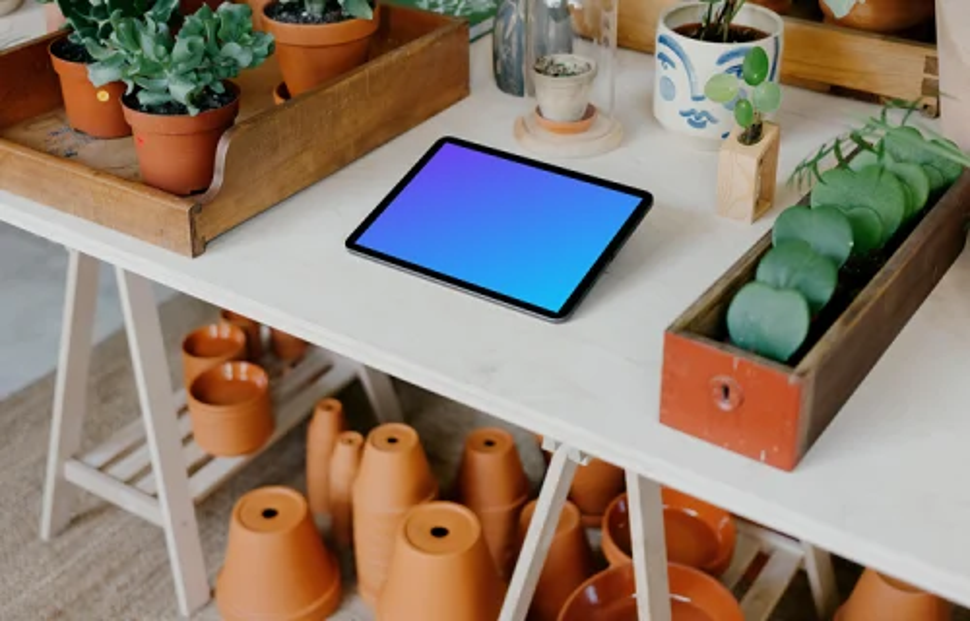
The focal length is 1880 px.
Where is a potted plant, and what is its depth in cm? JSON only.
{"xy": [747, 138], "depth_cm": 170.3}
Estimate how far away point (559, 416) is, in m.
1.480
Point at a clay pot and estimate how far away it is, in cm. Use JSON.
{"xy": [387, 499], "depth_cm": 205.4}
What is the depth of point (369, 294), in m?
1.619
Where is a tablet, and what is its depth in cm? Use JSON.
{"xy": [503, 228], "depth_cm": 166.5}
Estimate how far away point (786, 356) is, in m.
1.444
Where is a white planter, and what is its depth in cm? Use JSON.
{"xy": [565, 92], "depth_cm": 180.7}
